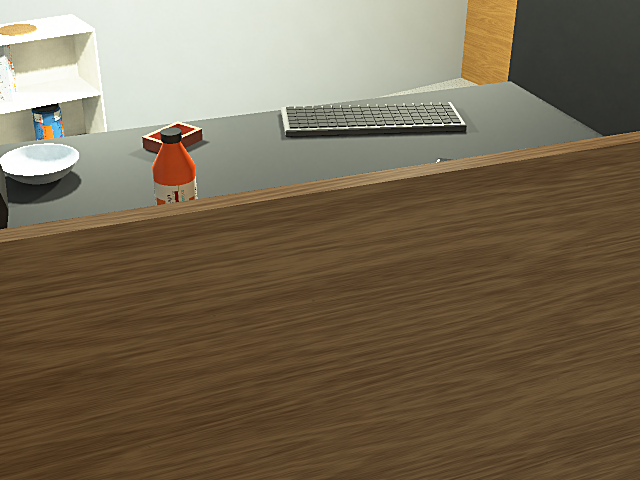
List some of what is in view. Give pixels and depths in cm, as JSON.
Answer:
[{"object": "bowl", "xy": [39, 163], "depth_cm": 153.5}]

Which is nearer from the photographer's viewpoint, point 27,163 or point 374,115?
point 27,163

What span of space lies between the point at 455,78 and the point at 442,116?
3086mm

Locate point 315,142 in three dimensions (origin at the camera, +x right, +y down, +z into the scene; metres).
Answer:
(-0.009, -0.187, 1.647)

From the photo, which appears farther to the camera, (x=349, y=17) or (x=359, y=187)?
(x=349, y=17)

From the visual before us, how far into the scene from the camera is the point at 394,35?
433.6 centimetres

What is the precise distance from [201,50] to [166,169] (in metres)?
2.651

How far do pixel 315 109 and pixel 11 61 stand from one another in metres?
1.016

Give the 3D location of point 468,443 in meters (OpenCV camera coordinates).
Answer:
(0.151, 0.207, 0.875)

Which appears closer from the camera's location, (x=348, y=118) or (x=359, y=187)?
(x=359, y=187)

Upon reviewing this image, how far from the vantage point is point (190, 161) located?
4.086ft

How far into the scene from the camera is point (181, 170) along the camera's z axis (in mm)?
1231

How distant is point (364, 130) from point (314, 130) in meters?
0.098

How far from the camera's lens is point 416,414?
2.716 ft

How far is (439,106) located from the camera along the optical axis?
1.774m

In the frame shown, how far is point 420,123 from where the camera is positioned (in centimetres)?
169.3

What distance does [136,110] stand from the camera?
3.703 m

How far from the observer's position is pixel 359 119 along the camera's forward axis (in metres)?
1.707
